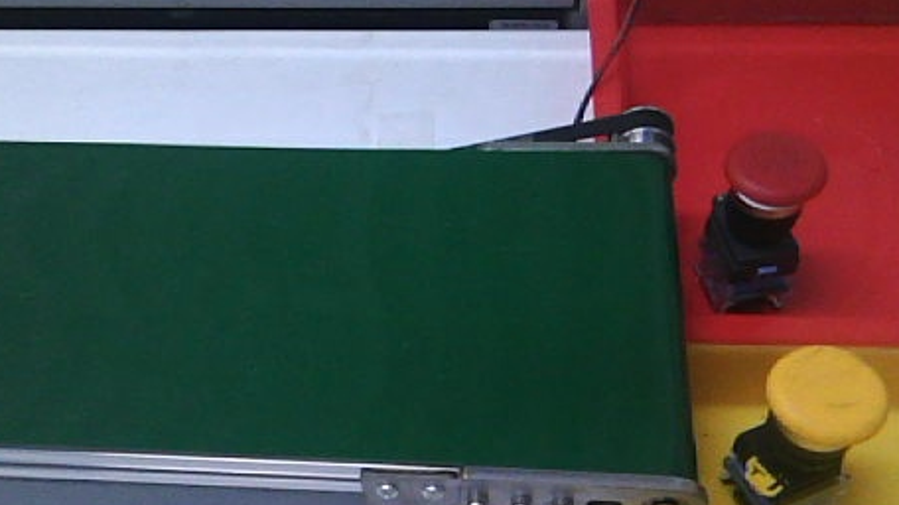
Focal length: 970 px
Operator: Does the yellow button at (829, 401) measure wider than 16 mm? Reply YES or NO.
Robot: YES.
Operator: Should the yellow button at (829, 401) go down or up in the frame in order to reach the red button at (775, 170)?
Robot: Up.
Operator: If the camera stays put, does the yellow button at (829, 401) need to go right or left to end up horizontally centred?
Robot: Left.
